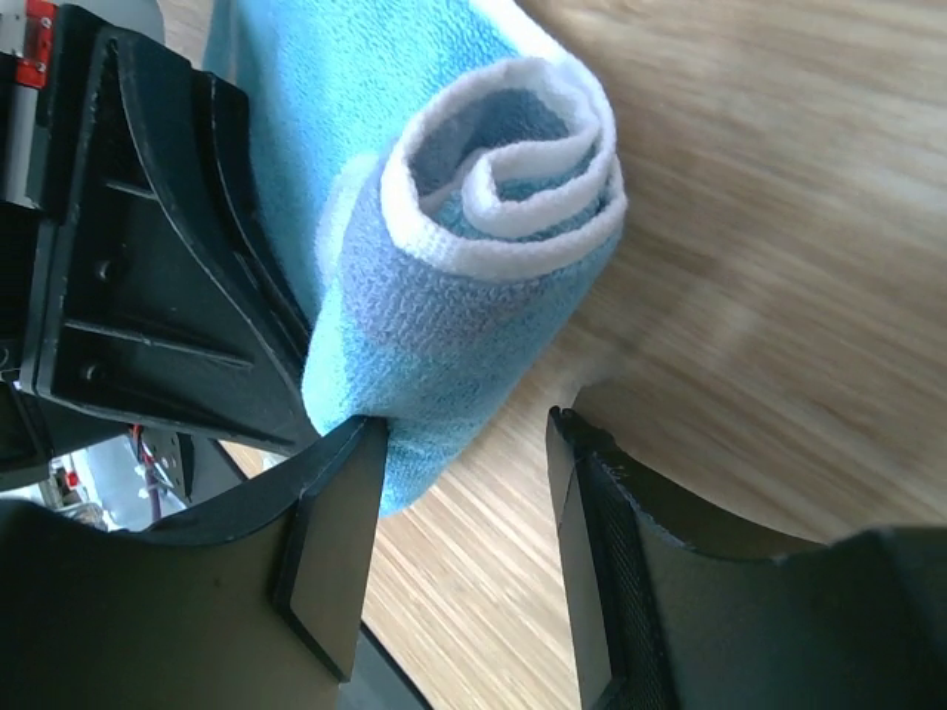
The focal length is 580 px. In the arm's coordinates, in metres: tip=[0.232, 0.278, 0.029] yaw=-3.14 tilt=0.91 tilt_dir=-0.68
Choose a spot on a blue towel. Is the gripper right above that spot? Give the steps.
Blue towel: at (432, 144)
Going straight down, the gripper lands at: (464, 424)
Error right in the picture ≈ 0.009 m, ignoring height (the point only appears left of the landing spot because of the viewpoint)
Error up in the picture ≈ 0.068 m
Picture right, in the arm's axes = (cos(yaw), sin(yaw)) = (cos(-3.14), sin(-3.14)) = (-1.000, -0.002)
Picture up, in the arm's axes = (-sin(yaw), cos(yaw)) = (0.002, -1.000)
Move = error right × picture right + error up × picture up = 0.009 × (-1.000, -0.002) + 0.068 × (0.002, -1.000) = (-0.009, -0.068) m
New position = tip + move = (0.232, 0.278) + (-0.009, -0.068) = (0.223, 0.210) m
Length of the move = √((-0.009)² + (-0.068)²) = 0.069 m
Lined up (within 0.02 m)? 0.069 ≥ 0.02, so no
